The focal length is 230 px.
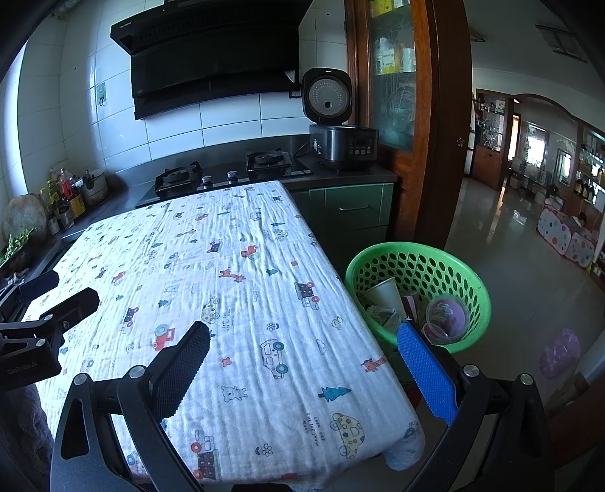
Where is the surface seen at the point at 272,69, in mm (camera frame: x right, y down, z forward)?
(-151, -956, 893)

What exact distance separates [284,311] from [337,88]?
3.648 ft

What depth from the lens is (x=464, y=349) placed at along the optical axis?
242 mm

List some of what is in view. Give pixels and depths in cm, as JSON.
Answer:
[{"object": "green perforated basket", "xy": [469, 276], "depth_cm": 37.0}, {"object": "paper cup", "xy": [384, 293], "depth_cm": 40.9}, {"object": "purple-lidded plastic container", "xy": [446, 315], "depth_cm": 38.4}, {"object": "gas stove", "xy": [222, 175], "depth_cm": 94.6}, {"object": "open rice cooker", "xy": [342, 140], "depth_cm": 81.9}, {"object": "wooden cabinet", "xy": [423, 114], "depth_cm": 68.2}]

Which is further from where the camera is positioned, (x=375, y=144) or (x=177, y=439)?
(x=375, y=144)

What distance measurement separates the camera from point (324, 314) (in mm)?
293

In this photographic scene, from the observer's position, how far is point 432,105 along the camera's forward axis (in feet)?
2.06

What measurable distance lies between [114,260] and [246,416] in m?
0.47

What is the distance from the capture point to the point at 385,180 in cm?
90.9

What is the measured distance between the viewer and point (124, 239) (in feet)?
1.62

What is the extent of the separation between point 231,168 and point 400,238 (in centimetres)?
89.2

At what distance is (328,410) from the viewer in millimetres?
189

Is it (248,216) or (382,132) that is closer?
(248,216)

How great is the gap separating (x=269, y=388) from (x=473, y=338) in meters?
0.28

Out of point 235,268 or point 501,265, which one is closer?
point 235,268

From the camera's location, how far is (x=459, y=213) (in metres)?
2.41

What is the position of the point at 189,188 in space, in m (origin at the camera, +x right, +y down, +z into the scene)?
(-0.463, -0.284, 0.850)

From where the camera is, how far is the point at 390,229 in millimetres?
1099
